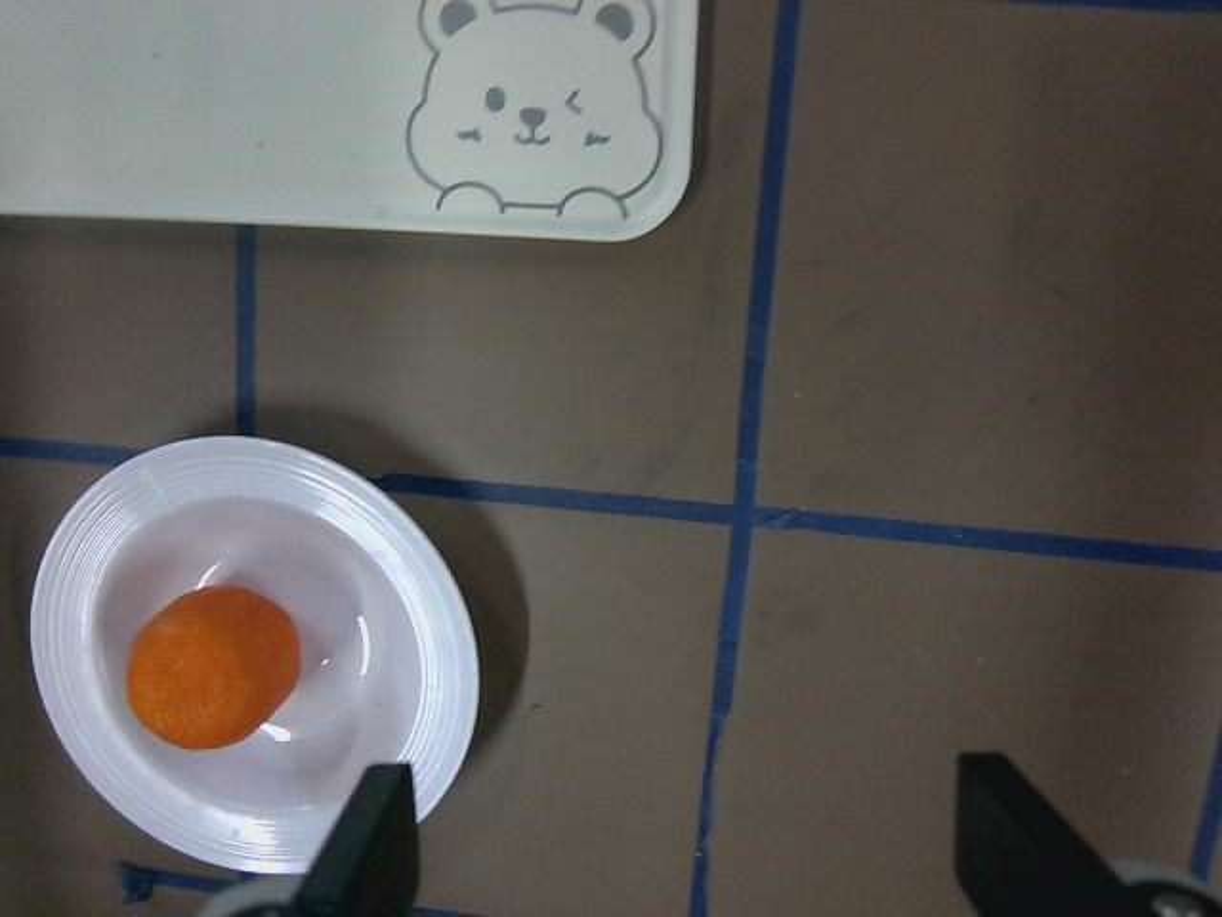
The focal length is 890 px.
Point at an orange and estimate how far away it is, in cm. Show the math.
Location: (214, 663)
Edges: (160, 614), (265, 719)
Span in the image = √((265 − 160)² + (719 − 614)²) = 148 px
Real span ≈ 6.8 cm
Depth = focal length × real span / span in the image = 890 × 6.8 / 148 = 40.9 cm
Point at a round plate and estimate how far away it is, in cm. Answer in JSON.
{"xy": [264, 516], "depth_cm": 42.6}
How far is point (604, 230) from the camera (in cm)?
40.3
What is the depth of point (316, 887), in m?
0.11
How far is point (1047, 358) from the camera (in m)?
0.40
